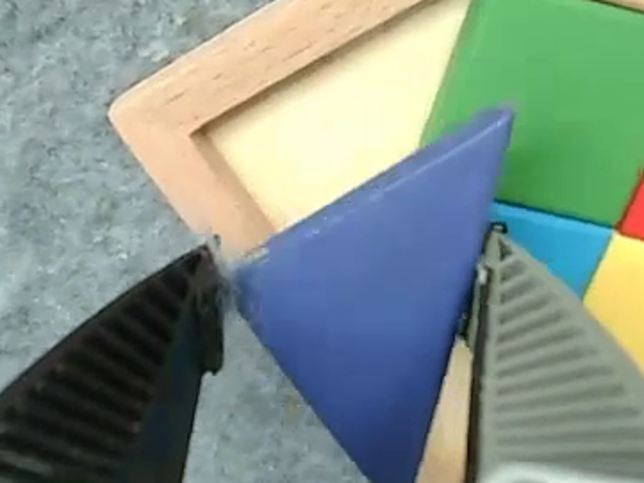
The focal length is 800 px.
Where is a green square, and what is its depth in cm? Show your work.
Pixel: (593, 75)
Edge pixels: (522, 204), (596, 1)
Size in pixels = √((596 − 522)² + (204 − 1)²) = 216 px
Real size ≈ 3.4 cm
Distance from the camera = focal length × real size / size in pixels = 800 × 3.4 / 216 = 12.6 cm
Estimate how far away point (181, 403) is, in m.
0.109
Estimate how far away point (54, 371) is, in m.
0.096
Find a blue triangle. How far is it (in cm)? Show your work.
Pixel: (354, 298)
Edge pixels: (259, 250), (464, 312)
Size in pixels = √((464 − 259)² + (312 − 250)²) = 214 px
Real size ≈ 3.1 cm
Distance from the camera = focal length × real size / size in pixels = 800 × 3.1 / 214 = 11.6 cm
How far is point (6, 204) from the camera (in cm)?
14.7
